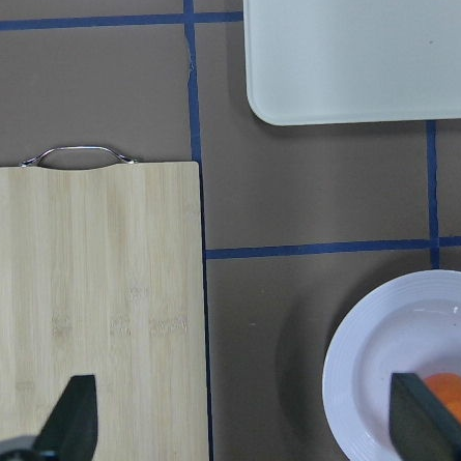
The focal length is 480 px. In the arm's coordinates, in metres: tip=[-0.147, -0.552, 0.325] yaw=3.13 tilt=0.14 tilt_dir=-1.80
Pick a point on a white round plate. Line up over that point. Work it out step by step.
White round plate: at (428, 323)
Where the gripper would land: (207, 278)
Error right in the picture ≈ 0.222 m
Error up in the picture ≈ -0.049 m
Picture right, in the arm's axes = (cos(yaw), sin(yaw)) = (cos(3.13), sin(3.13)) = (-1.000, 0.012)
Picture up, in the arm's axes = (-sin(yaw), cos(yaw)) = (-0.012, -1.000)
Move = error right × picture right + error up × picture up = 0.222 × (-1.000, 0.012) + (-0.049) × (-0.012, -1.000) = (-0.221, 0.052) m
Target = tip + move = (-0.147, -0.552) + (-0.221, 0.052) = (-0.368, -0.500) m
Distance to move = √((-0.221)² + 0.052²) = 0.227 m
Already lined up (within 0.02 m)? 0.227 ≥ 0.02, so no
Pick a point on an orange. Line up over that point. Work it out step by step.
Orange: at (453, 389)
Where the gripper would land: (207, 278)
Error right in the picture ≈ 0.224 m
Error up in the picture ≈ -0.102 m
Picture right, in the arm's axes = (cos(yaw), sin(yaw)) = (cos(3.13), sin(3.13)) = (-1.000, 0.012)
Picture up, in the arm's axes = (-sin(yaw), cos(yaw)) = (-0.012, -1.000)
Move = error right × picture right + error up × picture up = 0.224 × (-1.000, 0.012) + (-0.102) × (-0.012, -1.000) = (-0.223, 0.105) m
Target = tip + move = (-0.147, -0.552) + (-0.223, 0.105) = (-0.370, -0.447) m
Distance to move = √((-0.223)² + 0.105²) = 0.246 m
Already lined up (within 0.02 m)? 0.246 ≥ 0.02, so no
